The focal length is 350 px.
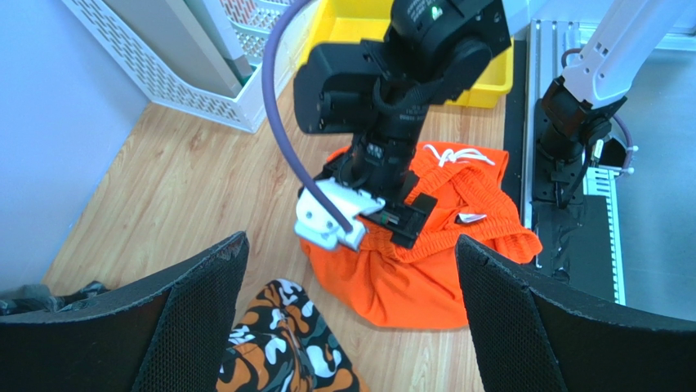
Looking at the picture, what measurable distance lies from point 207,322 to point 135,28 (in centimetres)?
58.2

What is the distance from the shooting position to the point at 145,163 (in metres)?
0.657

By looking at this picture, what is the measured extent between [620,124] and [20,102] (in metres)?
0.918

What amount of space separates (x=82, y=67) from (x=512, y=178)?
28.98 inches

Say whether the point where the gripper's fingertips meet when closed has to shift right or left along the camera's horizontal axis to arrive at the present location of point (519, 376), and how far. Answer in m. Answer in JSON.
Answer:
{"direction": "right", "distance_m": 0.045}

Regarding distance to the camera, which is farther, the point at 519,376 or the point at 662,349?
the point at 519,376

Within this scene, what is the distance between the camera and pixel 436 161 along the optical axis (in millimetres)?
536

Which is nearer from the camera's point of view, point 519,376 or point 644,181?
point 519,376

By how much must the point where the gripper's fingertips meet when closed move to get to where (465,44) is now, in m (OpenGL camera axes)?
(0.079, 0.126, -0.095)

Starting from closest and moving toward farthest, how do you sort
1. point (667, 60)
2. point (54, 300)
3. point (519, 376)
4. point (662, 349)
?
point (662, 349), point (519, 376), point (54, 300), point (667, 60)

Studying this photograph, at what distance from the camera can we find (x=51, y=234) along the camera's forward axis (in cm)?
58.4

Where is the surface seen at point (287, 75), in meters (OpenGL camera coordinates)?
(-0.132, 0.247, -0.701)

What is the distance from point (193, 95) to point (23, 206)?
1.015 feet

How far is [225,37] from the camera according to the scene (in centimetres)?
52.7

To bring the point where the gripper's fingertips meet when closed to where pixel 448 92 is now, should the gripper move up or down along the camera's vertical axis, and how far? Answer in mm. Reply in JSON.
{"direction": "up", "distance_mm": 102}

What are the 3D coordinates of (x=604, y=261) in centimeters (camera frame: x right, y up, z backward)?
(34.6, -8.6, -48.3)

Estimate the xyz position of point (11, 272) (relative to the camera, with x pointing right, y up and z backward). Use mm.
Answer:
(-526, -112, -536)

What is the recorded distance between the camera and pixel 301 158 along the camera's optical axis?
0.623m

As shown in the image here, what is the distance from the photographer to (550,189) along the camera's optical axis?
53.6 centimetres

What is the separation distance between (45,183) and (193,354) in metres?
0.647

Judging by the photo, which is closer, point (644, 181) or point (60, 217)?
point (644, 181)

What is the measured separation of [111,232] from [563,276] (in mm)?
713

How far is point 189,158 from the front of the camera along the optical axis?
2.135ft

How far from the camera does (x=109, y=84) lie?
634 millimetres

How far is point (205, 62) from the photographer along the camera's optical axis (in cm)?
53.0

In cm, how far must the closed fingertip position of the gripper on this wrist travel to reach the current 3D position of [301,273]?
39.9

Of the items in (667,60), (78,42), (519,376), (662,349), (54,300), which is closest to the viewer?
(662,349)
